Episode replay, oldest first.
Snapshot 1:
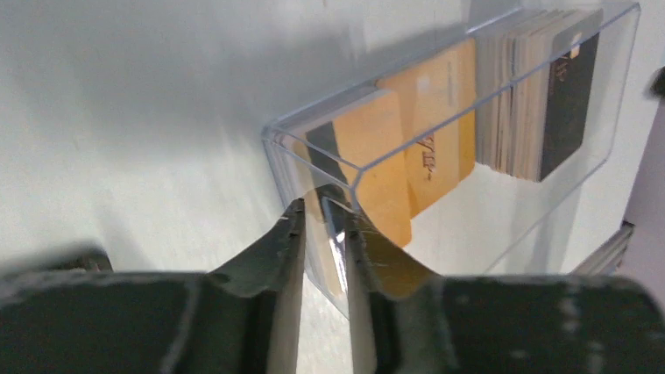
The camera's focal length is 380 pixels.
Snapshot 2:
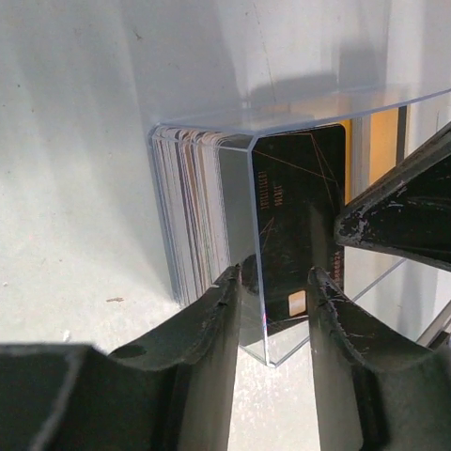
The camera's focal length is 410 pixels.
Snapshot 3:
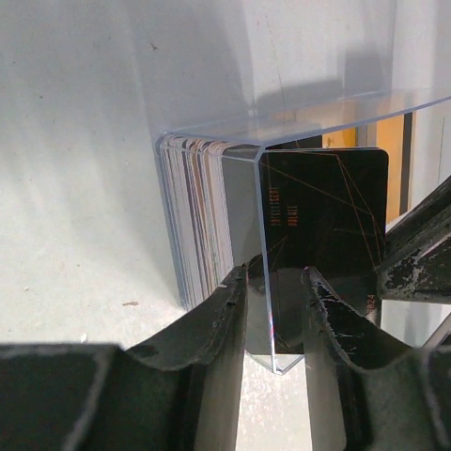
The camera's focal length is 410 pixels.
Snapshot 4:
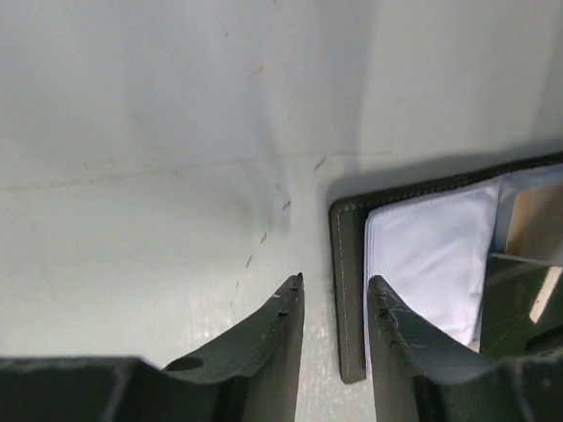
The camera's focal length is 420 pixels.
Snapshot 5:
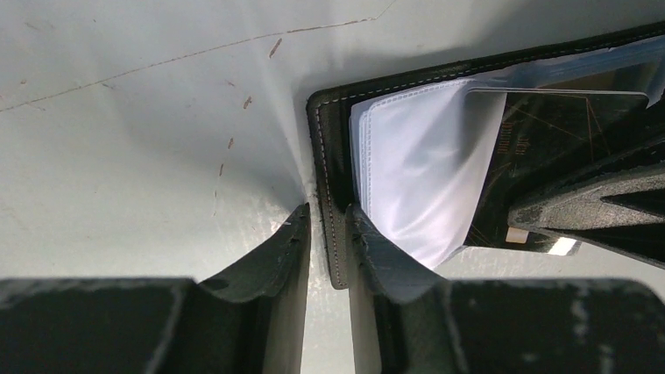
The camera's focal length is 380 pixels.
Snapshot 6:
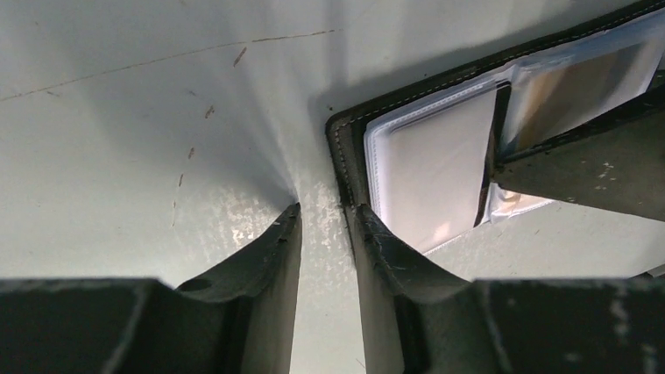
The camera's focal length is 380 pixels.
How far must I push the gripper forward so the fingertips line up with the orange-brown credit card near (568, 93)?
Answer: About 3.7 cm, forward only.
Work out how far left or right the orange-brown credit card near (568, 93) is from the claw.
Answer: 9.8 cm right to line up with the orange-brown credit card near (568, 93).
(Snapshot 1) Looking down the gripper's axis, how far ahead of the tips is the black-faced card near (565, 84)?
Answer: 7.7 cm or so.
